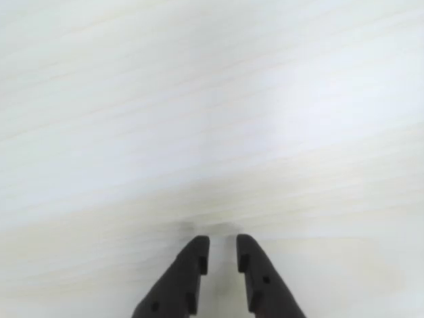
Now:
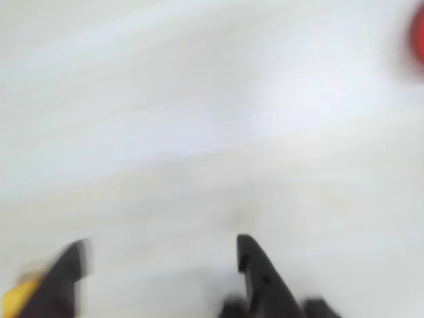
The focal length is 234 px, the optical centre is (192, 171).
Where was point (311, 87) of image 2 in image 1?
[322, 45]
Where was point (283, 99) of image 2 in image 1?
[282, 64]
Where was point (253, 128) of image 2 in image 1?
[241, 107]
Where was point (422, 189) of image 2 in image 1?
out of view
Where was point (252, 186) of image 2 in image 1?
[244, 190]
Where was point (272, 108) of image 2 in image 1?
[268, 77]
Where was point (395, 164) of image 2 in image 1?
out of view
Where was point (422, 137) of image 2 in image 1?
out of view
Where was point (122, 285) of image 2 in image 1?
out of view
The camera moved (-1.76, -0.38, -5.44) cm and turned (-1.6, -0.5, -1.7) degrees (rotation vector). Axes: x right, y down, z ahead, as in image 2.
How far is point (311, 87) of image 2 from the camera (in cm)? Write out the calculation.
Match in image 1: (322, 45)
Lens distortion: small
Without the rotation = (322, 45) rotated by (1.6, 0.5, 1.7) degrees = (331, 40)
Shift in y = 40 - 87 = -47 px
Pixels from centre = 40 - 171 = -131 px
Depth = (focal length * move down - pixels from centre * move ahead) / shift = (234 * (-0.38) - (-131) * (-5.44)) / (-47) = (-88.92 - 712.64) / (-47) = -801.56 / (-47) = 17.1 cm
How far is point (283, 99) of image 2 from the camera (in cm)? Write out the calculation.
Match in image 1: (282, 64)
Lens distortion: small
Without the rotation = (282, 64) rotated by (1.6, 0.5, 1.7) degrees = (289, 58)
Shift in y = 58 - 99 = -41 px
Pixels from centre = 58 - 171 = -113 px
Depth = (focal length * move down - pixels from centre * move ahead) / shift = (234 * (-0.38) - (-113) * (-5.44)) / (-41) = (-88.92 - 614.72) / (-41) = -703.64 / (-41) = 17.2 cm
